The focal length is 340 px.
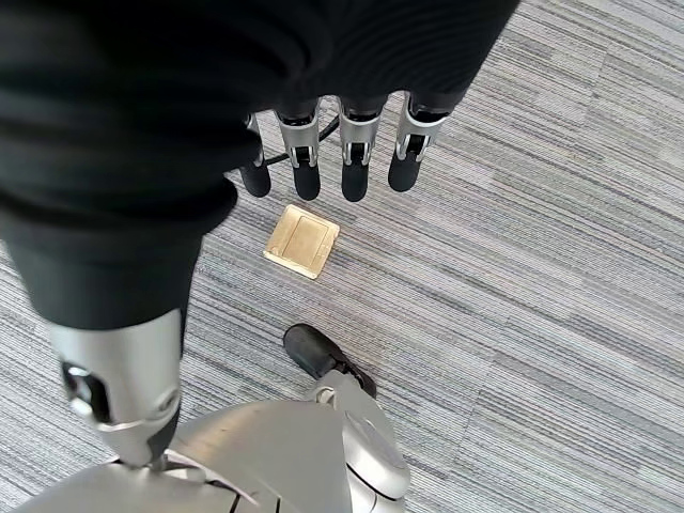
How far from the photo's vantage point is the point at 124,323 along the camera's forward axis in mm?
70

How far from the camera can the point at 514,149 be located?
62.2 cm

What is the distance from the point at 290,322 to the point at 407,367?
0.216m

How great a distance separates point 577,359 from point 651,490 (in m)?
0.253

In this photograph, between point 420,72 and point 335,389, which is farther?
point 335,389

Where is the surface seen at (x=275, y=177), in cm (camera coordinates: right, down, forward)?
(-9.2, -17.3, 61.4)

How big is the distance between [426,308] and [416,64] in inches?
21.59

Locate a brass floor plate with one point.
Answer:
(301, 242)

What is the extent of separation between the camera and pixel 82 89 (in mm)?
45

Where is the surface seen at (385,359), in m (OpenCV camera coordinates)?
(0.102, 0.149, 0.578)

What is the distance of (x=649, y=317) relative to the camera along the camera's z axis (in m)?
0.589

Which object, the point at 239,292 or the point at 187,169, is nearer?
the point at 187,169

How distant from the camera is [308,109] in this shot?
0.136m

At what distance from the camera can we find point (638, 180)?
616 mm

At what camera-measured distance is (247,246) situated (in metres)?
0.596

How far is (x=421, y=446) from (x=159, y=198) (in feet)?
2.027

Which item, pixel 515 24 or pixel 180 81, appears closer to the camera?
pixel 180 81

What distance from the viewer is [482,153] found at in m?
0.620
